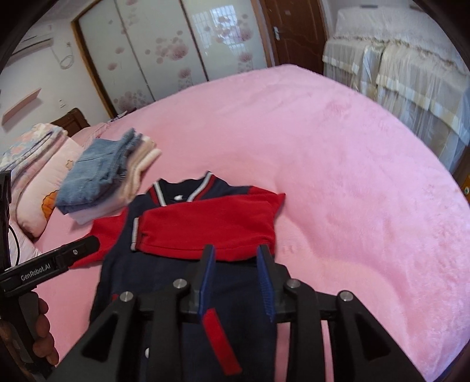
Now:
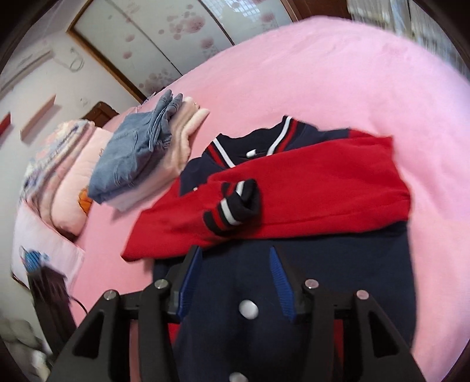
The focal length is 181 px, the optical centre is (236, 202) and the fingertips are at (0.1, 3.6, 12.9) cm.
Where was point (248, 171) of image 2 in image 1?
[170, 211]
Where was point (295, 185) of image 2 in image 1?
[197, 225]
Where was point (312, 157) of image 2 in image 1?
[213, 207]
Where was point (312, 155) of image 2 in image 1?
[213, 206]
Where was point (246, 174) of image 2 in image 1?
[169, 213]
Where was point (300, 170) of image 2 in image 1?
[203, 215]
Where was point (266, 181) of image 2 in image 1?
[180, 220]
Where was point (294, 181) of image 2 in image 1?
[197, 223]
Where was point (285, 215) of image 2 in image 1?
[186, 244]
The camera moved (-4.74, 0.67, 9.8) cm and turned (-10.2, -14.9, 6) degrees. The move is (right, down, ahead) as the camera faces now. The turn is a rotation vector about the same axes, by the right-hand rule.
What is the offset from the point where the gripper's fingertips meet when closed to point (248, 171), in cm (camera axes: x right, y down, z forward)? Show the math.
Match in image 1: (170, 211)
Lens distortion: too large to triangulate
Depth by eye ≈ 21.6 cm
Right of the camera = (x - centre x) × depth / focal length = (248 - 236) × 21.6 / 181 = 1.4 cm
Down from the camera = (y - centre y) × depth / focal length = (171 - 202) × 21.6 / 181 = -3.7 cm
Offset = (right, down, depth) - fingertips = (1.4, -3.7, 21.6) - (0.1, 3.6, 12.9) = (1.3, -7.3, 8.7) cm
Would closing now pinch that exact spot? no
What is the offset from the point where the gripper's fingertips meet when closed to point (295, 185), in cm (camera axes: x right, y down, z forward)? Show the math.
Match in image 1: (197, 225)
Lens distortion: too large to triangulate
Depth by eye ≈ 18.0 cm
Right of the camera ≈ 6.2 cm
Down from the camera ≈ -1.8 cm
Offset = (right, down, depth) - fingertips = (6.2, -1.8, 18.0) - (0.1, 3.6, 12.9) = (6.1, -5.4, 5.1) cm
Would closing now pinch that exact spot? no
